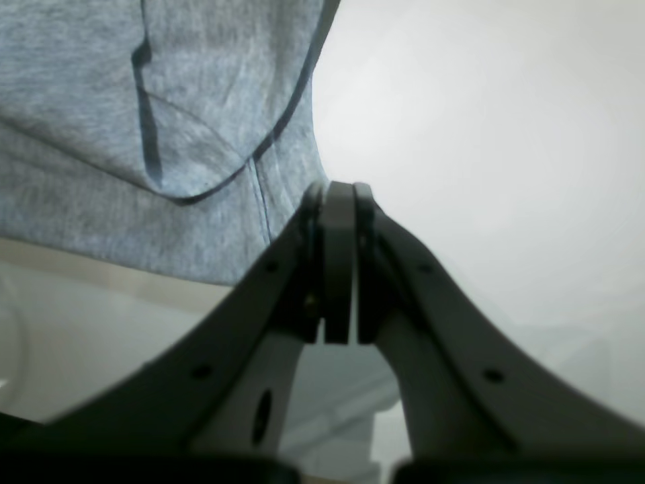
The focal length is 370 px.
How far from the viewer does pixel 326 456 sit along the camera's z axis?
215 millimetres

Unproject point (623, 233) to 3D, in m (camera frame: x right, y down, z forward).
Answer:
(0.169, -0.005, 0.194)

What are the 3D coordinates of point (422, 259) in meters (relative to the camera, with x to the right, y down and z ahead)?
(0.023, 0.004, 0.083)

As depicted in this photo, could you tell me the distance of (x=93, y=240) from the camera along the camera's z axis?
195mm

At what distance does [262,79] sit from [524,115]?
0.442ft

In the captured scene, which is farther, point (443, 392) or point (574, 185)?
point (574, 185)

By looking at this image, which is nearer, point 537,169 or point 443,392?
point 443,392

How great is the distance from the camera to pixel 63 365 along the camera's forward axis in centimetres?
20.6

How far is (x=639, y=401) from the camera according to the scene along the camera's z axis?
21.1 centimetres

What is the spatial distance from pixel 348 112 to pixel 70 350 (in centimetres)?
19.4

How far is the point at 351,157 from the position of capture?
18.9cm

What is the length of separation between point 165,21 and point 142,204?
88 mm

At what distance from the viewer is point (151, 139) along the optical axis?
18.4 centimetres

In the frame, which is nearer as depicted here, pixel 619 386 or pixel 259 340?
pixel 259 340

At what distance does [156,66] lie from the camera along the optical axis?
0.594 feet

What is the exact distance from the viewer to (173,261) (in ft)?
0.65

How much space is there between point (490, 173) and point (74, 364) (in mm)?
245

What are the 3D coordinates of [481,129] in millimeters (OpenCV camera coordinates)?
(83, -58, 186)

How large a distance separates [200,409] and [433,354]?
38 millimetres

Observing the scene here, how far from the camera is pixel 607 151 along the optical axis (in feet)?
0.61

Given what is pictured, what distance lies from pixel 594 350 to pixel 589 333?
1.1 cm
